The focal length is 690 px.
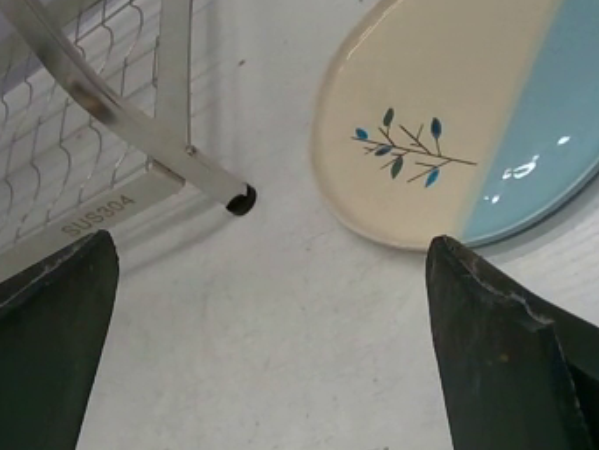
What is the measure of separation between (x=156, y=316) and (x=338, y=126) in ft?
0.607

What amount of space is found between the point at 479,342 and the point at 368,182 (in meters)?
0.301

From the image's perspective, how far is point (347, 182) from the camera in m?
0.418

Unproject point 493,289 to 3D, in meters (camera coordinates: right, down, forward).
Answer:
(0.031, 0.010, 0.111)

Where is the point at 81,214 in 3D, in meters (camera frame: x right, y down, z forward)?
(-0.147, -0.007, 0.464)

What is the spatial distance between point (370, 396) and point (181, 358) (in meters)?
0.148

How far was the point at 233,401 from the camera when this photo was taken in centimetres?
41.4

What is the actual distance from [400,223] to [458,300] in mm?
258

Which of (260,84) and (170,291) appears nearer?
(170,291)

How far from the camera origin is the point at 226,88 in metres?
0.548

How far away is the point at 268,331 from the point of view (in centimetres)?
41.9

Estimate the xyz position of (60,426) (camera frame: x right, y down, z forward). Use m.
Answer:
(-0.040, 0.034, 0.118)

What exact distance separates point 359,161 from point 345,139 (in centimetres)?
2.3

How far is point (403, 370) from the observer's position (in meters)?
0.355

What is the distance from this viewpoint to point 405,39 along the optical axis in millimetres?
437

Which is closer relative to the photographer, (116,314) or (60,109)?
(116,314)

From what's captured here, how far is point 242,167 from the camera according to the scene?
49.6 centimetres

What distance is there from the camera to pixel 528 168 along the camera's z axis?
0.346 m

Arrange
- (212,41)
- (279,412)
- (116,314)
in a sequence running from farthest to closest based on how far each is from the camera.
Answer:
1. (212,41)
2. (116,314)
3. (279,412)

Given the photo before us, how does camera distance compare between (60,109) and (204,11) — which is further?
(60,109)

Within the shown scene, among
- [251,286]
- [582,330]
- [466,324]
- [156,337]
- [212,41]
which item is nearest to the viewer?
[582,330]

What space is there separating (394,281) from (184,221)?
195mm

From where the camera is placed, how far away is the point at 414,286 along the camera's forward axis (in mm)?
370
